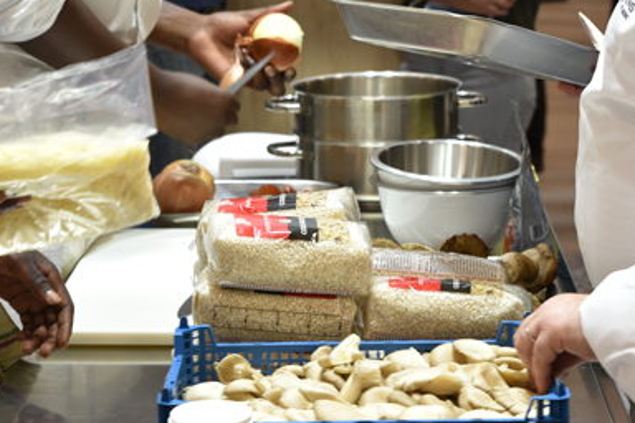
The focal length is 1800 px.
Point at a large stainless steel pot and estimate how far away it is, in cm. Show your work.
Pixel: (366, 119)
Opposite edges: (268, 147), (483, 96)
Size in the image = sqrt((483 - 268)^2 + (147 - 96)^2) = 221 px
Actual size: about 30.9 cm
Distance = focal length * actual size / size in the image = 1800 * 30.9 / 221 = 251.7 cm
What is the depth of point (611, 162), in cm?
176.8
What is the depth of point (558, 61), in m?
2.089
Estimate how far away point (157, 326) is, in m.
2.084
